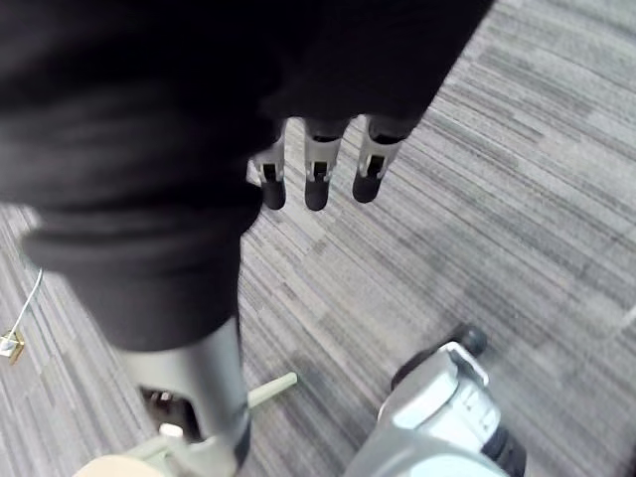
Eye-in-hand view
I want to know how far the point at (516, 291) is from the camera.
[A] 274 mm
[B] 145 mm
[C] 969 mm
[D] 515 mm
[D] 515 mm
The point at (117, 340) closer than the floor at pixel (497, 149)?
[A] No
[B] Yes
[B] Yes
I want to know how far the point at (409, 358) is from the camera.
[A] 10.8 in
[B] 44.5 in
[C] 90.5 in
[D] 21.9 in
[D] 21.9 in
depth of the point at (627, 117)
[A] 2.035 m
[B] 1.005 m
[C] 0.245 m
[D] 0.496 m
[D] 0.496 m
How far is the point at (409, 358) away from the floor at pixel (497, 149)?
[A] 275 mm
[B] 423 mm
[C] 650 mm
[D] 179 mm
[B] 423 mm
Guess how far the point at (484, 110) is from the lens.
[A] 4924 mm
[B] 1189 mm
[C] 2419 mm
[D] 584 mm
[D] 584 mm
